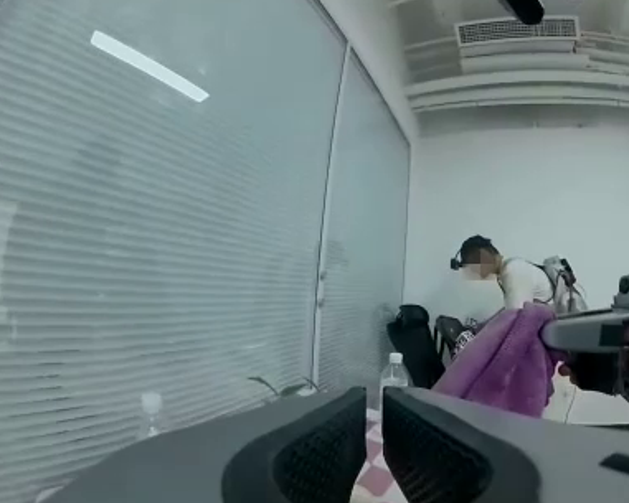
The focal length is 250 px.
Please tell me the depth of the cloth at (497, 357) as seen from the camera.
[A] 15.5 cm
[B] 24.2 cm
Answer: A
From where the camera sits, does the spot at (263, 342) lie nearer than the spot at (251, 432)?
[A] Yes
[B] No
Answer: B
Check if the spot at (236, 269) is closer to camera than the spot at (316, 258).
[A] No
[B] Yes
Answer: B
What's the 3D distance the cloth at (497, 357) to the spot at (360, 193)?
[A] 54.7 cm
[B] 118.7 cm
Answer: B
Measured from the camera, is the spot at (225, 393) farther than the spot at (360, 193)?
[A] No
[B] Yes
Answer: A
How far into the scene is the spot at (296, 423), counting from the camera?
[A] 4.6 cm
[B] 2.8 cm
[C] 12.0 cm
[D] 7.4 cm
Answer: D
